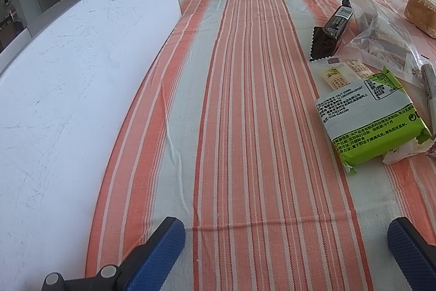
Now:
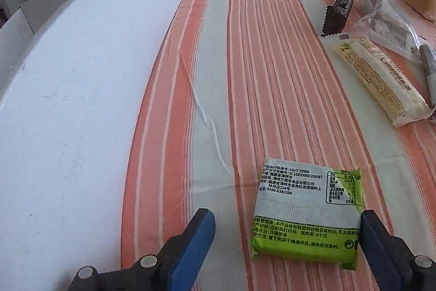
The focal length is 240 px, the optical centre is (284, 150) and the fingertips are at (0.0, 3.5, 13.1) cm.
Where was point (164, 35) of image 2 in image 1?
[151, 63]
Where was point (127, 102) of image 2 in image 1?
[99, 133]
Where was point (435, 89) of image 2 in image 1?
out of view
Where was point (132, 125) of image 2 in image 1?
[106, 157]
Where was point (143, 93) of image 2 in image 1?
[121, 124]
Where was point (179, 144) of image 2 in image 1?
[145, 180]
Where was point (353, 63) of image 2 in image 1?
[340, 89]
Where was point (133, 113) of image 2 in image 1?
[109, 144]
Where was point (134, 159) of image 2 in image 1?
[103, 193]
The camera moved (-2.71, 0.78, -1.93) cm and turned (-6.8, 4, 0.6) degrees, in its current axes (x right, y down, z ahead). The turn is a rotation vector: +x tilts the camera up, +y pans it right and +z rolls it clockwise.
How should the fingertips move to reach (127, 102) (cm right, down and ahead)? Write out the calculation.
In image 1: (99, 133)
Lens distortion: too large to triangulate
Depth ~ 13.6 cm
Right of the camera ~ -10.8 cm
Down from the camera ~ -3.3 cm
Offset = (right, down, depth) - fingertips = (-10.8, -3.3, 13.6) - (0.0, 3.5, 13.1) = (-10.8, -6.8, 0.5) cm
Would closing now pinch that exact spot? no
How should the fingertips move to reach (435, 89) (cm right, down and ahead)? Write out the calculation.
In image 1: out of view, so can't triangulate
Depth ~ 16.1 cm
Right of the camera ~ 12.2 cm
Down from the camera ~ -5.0 cm
Offset = (right, down, depth) - fingertips = (12.2, -5.0, 16.1) - (0.0, 3.5, 13.1) = (12.2, -8.5, 3.0) cm
Would closing now pinch that exact spot? no
